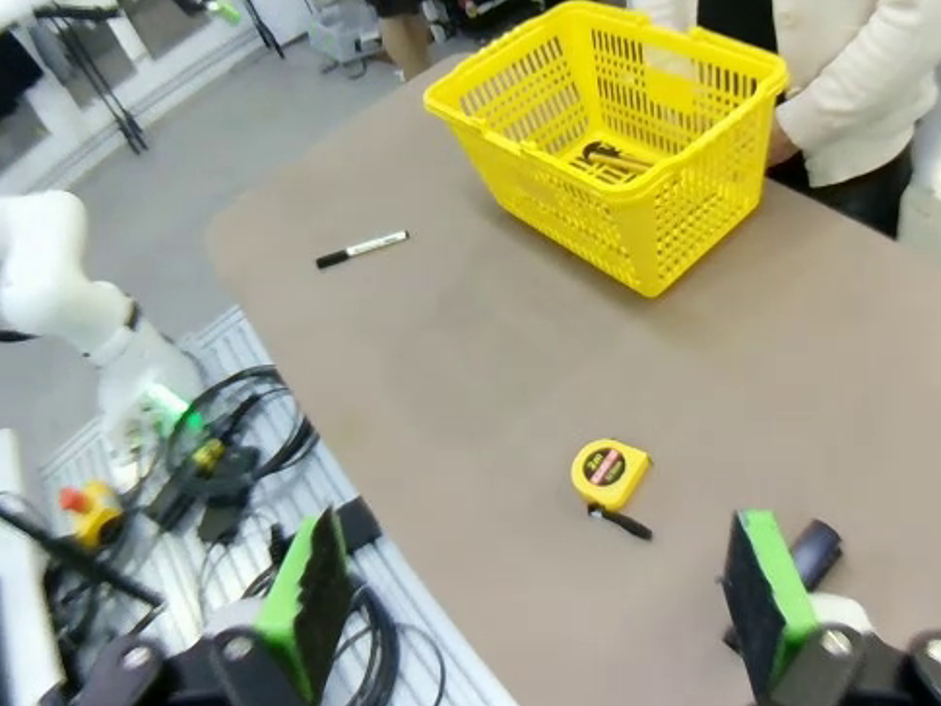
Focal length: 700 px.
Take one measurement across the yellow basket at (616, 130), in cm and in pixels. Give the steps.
Real span ≈ 27.5 cm
Opposite edges: (541, 229), (666, 31)
Span in pixels = √((666 - 541)² + (229 - 31)²) = 234 px
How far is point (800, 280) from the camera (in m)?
0.701
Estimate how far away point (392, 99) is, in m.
1.213
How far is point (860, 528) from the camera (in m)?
0.521
